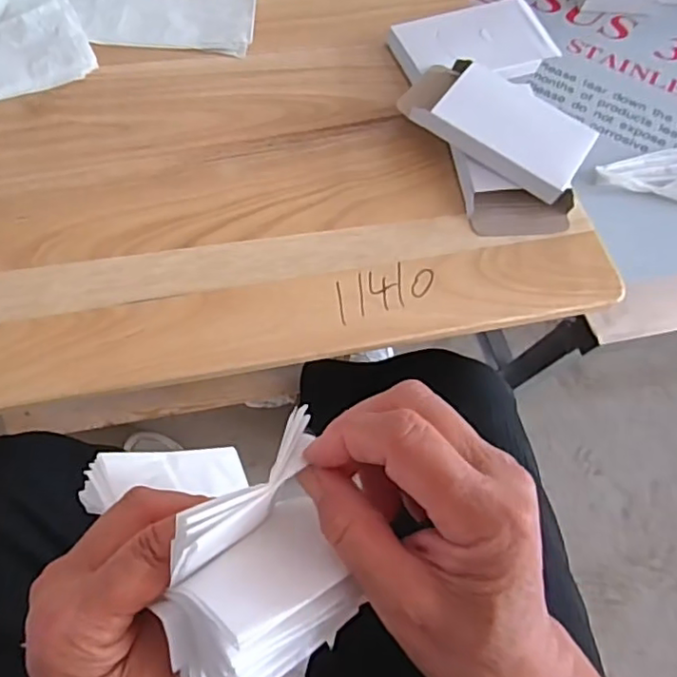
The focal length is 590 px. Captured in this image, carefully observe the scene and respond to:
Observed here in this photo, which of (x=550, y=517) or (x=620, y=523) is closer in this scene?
(x=550, y=517)

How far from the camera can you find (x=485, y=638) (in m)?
0.211

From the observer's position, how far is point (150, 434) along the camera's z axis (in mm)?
893

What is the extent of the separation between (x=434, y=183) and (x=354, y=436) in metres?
0.371

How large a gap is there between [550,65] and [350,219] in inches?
14.04

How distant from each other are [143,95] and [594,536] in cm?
89.4

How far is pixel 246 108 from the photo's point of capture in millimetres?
531

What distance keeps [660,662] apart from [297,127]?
89.0 cm

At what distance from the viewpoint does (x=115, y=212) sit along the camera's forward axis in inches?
18.37

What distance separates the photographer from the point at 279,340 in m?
0.447

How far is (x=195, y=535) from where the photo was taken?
7.67 inches

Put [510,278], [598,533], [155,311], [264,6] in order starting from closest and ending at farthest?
[155,311] → [510,278] → [264,6] → [598,533]

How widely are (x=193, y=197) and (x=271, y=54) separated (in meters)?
0.190

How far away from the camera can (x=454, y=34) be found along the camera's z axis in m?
0.582

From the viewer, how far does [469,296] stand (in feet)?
1.615

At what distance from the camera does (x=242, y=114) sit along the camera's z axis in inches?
20.83

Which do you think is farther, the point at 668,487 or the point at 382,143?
the point at 668,487

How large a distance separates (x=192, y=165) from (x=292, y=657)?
0.397 metres

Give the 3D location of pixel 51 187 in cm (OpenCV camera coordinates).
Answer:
(-24.7, -13.0, 46.8)

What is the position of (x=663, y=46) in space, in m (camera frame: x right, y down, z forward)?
(0.366, -0.341, 0.725)

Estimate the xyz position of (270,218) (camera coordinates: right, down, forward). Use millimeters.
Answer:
(-60, -103, 491)

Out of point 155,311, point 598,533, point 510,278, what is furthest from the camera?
point 598,533

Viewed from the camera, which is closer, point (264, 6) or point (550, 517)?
point (550, 517)
